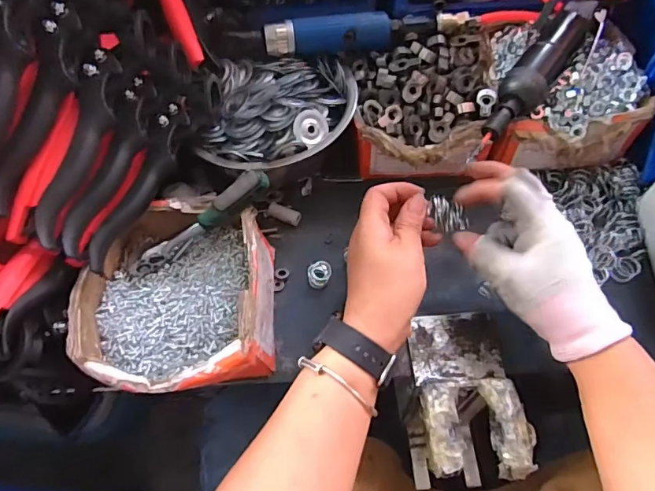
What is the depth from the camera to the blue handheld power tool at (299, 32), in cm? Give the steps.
Opposite edges: (227, 37), (392, 25)
Actual span across the view ≈ 16.7 cm
Span in the image = √((392 − 227)² + (37 − 25)²) = 165 px
Focal length ≈ 470 px
Distance from the camera = focal length × actual span ÷ span in the image = 470 × 16.7 ÷ 165 = 47.6 cm
